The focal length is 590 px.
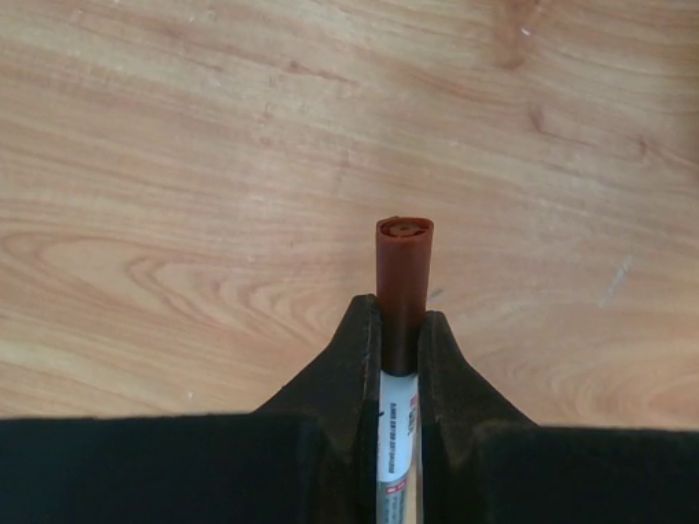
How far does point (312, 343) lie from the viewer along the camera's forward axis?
222 millimetres

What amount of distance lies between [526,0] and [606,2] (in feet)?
0.077

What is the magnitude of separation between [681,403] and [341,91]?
174 mm

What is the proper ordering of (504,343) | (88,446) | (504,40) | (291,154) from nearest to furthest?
(88,446) → (504,40) → (291,154) → (504,343)

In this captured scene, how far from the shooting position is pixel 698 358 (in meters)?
0.211

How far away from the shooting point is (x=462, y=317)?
212 millimetres

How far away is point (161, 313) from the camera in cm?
22.1

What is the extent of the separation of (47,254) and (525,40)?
0.573ft

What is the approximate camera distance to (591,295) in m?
0.204

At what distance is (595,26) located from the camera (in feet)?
0.550

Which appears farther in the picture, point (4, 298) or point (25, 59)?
point (4, 298)

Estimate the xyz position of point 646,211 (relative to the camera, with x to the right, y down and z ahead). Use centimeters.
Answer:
(10.0, -1.7, 19.0)

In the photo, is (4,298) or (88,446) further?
(4,298)

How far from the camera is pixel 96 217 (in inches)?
8.18

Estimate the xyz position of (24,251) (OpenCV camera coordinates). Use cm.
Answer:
(-11.2, -0.4, 21.5)

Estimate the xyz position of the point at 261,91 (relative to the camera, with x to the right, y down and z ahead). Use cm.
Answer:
(-2.7, -5.3, 18.5)

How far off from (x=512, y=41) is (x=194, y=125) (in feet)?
0.335

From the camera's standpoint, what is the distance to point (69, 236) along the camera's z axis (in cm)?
21.2

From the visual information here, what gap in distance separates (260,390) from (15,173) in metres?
0.113

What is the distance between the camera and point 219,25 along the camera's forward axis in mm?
178

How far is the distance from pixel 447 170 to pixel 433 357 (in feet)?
0.322

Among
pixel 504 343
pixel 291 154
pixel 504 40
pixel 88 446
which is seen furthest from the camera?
pixel 504 343

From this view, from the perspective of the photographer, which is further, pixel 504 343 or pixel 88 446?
pixel 504 343
